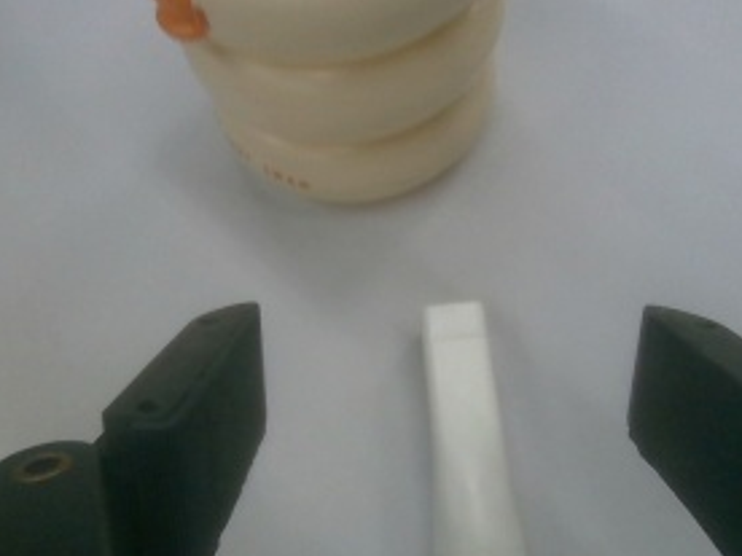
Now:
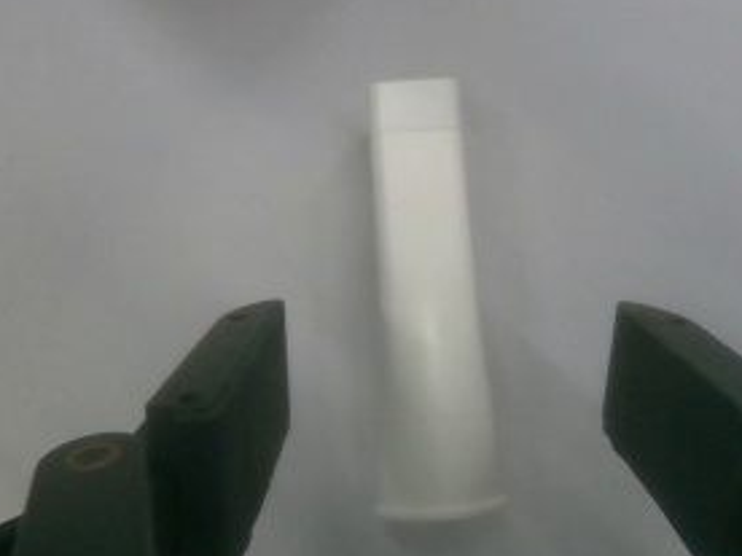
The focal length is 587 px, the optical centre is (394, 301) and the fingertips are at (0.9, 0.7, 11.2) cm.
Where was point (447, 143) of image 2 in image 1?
[479, 346]
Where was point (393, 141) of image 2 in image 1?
[440, 346]
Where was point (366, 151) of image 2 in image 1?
[420, 348]
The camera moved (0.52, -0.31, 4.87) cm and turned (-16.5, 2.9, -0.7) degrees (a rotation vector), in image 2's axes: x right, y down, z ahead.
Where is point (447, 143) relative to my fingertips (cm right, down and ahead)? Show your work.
Match in image 1: (479, 346)
Lens distortion: small
Without the rotation = (479, 346) rotated by (16.5, -2.9, 0.7) degrees = (451, 176)
Disparity in y = 176 − 143 = 33 px
Pixels from centre = 176 − 301 = -125 px
Depth = (focal length × move down − pixels from centre × move ahead) ÷ disparity = (587 × (-0.31) − (-125) × 4.87) ÷ 33 = (-181.97 − (-608.75)) ÷ 33 = 426.78 ÷ 33 = 12.9 cm
Right of the camera = (x − centre x) × depth ÷ focal length = (447 − 394) × 12.9 ÷ 587 = 1.2 cm
Down from the camera = (y − centre y) × depth ÷ focal length = (143 − 301) × 12.9 ÷ 587 = -3.5 cm
Offset = (right, down, depth) − fingertips = (1.2, -3.5, 12.9) − (0.9, 0.7, 11.2) = (0.3, -4.2, 1.7) cm
Between the fingers? no
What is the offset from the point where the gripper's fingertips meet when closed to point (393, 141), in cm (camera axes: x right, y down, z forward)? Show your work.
Match in image 1: (440, 346)
Lens distortion: small, but the point shifts too little to triangulate reliably
Depth by eye ≈ 12.0 cm
Right of the camera = (x − centre x) × depth ÷ focal length = (393 − 394) × 12.0 ÷ 587 = 0.0 cm
Down from the camera = (y − centre y) × depth ÷ focal length = (141 − 301) × 12.0 ÷ 587 = -3.3 cm
Offset = (right, down, depth) − fingertips = (0.0, -3.3, 12.0) − (0.9, 0.7, 11.2) = (-0.9, -4.0, 0.8) cm
Between the fingers? no
